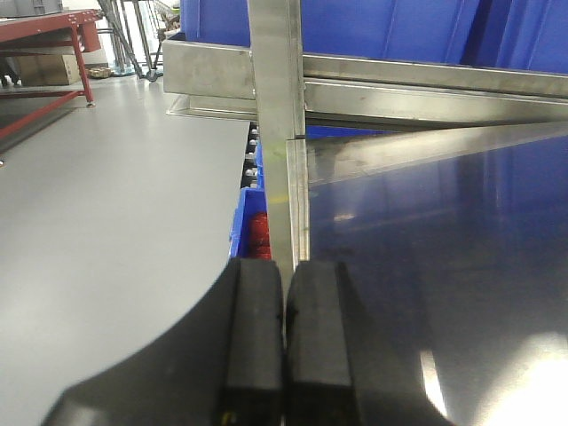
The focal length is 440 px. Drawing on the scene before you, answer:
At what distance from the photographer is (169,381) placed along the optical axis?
0.219 ft

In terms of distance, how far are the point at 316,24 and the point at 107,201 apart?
158.8cm

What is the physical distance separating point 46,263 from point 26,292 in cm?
16.2

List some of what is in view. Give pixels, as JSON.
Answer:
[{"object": "red-framed table", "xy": [43, 36]}]

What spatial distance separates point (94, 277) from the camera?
59.10 inches

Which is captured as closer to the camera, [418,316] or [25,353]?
[418,316]

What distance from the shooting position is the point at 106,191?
2105 millimetres

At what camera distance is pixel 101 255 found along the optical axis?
1.617 metres

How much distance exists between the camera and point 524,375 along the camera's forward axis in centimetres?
24.8

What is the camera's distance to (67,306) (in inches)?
54.31

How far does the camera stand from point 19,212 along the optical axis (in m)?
1.963

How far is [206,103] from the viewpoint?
0.649 metres

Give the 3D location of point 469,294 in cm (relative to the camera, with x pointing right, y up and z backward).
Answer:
(13.7, -7.0, -30.8)

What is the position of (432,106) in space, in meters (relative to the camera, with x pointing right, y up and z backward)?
(0.224, 0.122, -0.619)

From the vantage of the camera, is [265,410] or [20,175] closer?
[265,410]

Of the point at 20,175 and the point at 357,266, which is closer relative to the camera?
the point at 357,266

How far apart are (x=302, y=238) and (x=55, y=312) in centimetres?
123.3

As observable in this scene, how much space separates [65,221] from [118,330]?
2.573ft
